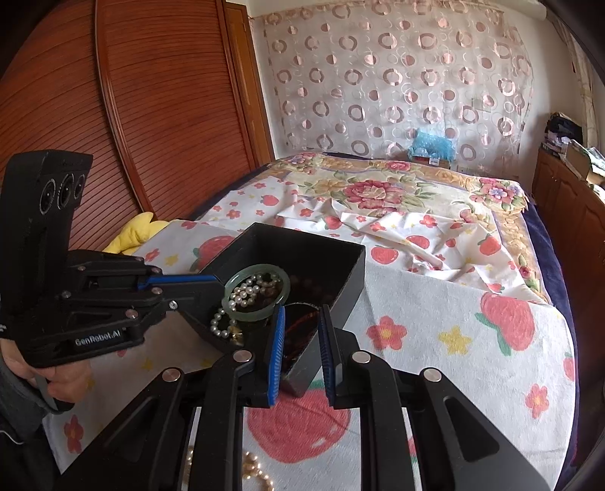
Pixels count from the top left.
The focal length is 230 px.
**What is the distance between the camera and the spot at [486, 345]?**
15 cm.

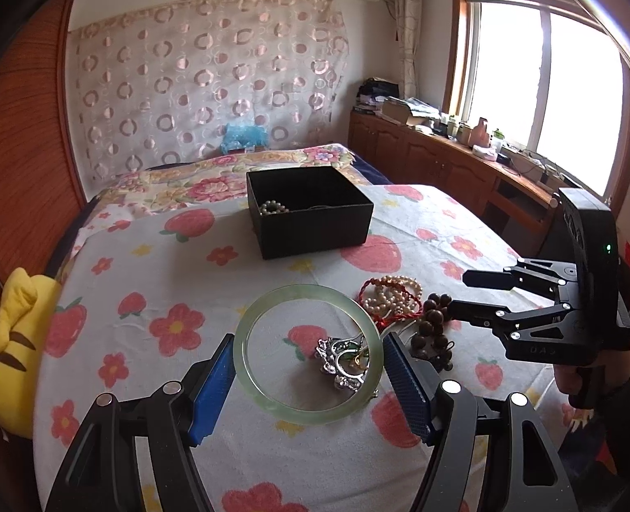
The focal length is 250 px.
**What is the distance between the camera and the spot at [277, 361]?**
18 cm.

